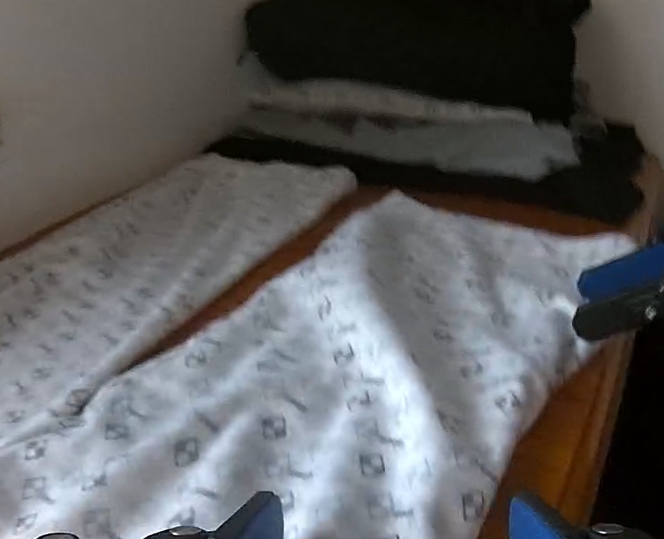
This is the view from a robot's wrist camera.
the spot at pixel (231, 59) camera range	22 inches
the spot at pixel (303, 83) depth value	23 inches
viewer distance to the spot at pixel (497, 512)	7 inches
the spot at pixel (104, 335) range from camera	11 inches
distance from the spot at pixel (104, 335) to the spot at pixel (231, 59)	15 inches
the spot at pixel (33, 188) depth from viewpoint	16 inches
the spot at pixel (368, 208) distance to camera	15 inches
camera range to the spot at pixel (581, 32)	23 inches
